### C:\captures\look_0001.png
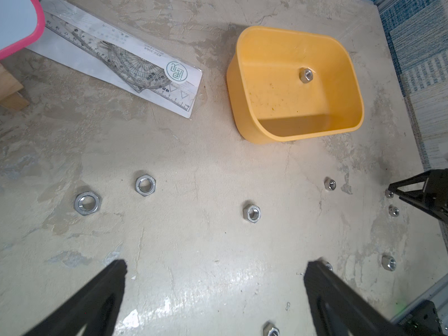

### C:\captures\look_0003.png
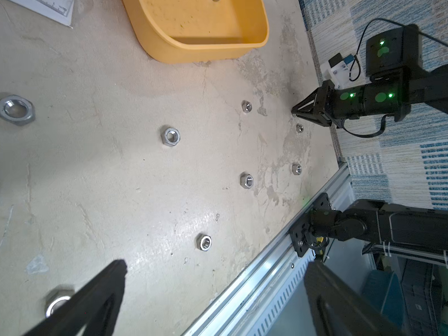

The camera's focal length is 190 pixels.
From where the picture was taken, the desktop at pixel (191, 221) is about 28.9 cm away.
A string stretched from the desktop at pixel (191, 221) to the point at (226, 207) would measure 7.2 cm.
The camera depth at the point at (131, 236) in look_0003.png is 23.6 cm.
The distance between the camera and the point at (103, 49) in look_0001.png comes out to 23.5 cm.
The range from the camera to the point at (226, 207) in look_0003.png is 33.3 cm.
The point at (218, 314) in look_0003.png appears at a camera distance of 30.9 cm.
